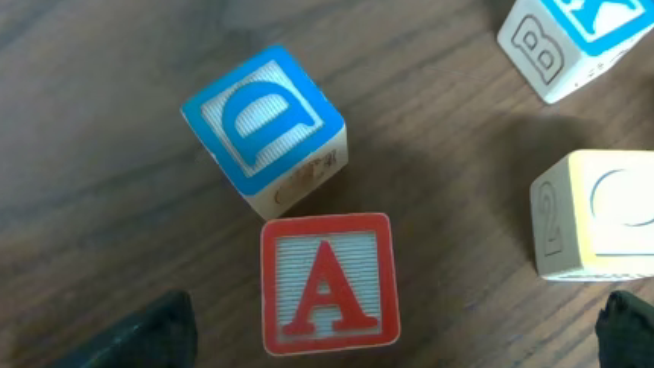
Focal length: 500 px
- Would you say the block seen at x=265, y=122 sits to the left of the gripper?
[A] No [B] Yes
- [B]
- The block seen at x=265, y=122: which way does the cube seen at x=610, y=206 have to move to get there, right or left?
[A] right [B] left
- [B]
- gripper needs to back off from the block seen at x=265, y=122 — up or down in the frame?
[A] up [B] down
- [B]
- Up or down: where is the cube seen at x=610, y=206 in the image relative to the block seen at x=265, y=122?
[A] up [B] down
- [B]
